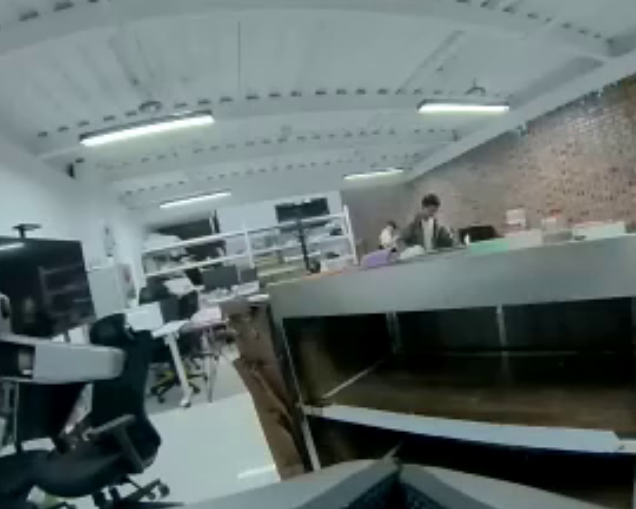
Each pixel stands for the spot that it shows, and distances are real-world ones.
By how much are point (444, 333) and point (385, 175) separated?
430.3 cm

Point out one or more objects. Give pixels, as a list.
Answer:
- cart (486,312)

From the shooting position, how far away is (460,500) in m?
0.07

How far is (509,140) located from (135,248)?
17.218 ft

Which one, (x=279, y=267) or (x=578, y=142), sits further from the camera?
(x=279, y=267)

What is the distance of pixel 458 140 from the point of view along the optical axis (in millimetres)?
4646

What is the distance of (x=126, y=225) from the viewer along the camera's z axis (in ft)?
15.73

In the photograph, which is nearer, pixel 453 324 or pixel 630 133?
pixel 453 324

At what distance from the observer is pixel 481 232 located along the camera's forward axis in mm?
2555

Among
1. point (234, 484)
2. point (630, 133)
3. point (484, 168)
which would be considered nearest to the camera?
point (234, 484)

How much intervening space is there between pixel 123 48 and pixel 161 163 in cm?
216.3

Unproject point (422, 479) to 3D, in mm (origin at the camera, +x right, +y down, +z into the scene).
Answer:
(27, 63, 85)

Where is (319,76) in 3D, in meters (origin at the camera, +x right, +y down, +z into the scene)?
(-0.043, -1.763, 3.436)

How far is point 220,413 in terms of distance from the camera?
280.2 centimetres

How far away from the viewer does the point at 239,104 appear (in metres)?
3.73

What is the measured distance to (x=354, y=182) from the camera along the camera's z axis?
4951mm

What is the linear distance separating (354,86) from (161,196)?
2.84 meters

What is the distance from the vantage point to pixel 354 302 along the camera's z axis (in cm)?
63.2
